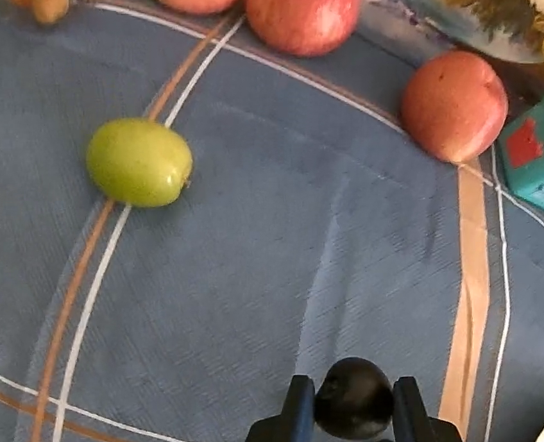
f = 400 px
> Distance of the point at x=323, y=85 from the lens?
That's 25.2cm.
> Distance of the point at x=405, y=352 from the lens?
That's 19.2cm.
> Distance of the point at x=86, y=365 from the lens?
That's 14.7cm.
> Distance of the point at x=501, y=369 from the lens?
That's 20.6cm.
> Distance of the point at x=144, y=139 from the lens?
That's 16.2cm.
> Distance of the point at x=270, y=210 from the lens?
That's 20.0cm.
